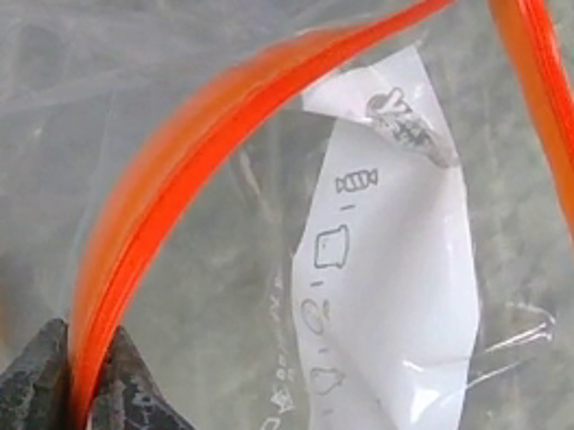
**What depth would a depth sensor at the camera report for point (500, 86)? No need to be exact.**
Point (500, 86) sits 0.39 m from the camera.

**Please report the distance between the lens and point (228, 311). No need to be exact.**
Point (228, 311) lies at roughly 0.35 m from the camera.

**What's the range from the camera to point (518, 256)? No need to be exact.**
Point (518, 256) appears at a camera distance of 0.37 m.

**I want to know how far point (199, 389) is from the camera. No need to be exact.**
Looking through the camera, point (199, 389) is about 0.34 m away.

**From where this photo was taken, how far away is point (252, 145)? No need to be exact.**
Along the camera's viewing axis, point (252, 145) is 0.37 m out.

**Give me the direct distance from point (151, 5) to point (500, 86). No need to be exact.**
The actual distance between point (151, 5) and point (500, 86) is close to 0.14 m.

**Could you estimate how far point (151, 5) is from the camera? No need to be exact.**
Measured from the camera, point (151, 5) is 0.37 m away.

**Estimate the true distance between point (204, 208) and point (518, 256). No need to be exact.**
distance from point (204, 208) to point (518, 256) is roughly 0.12 m

